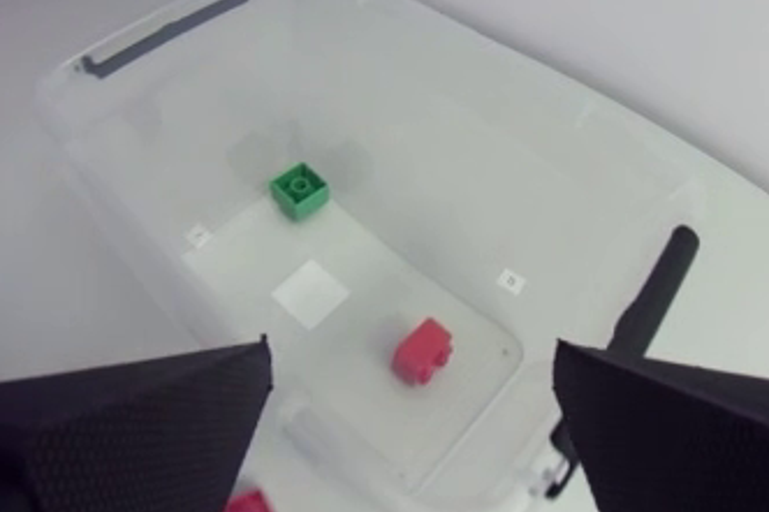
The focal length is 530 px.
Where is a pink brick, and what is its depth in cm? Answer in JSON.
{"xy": [427, 350], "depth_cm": 30.7}
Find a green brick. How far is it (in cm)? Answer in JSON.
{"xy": [297, 186], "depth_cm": 38.1}
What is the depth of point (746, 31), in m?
0.398
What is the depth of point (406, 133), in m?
0.311
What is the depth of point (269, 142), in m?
0.369
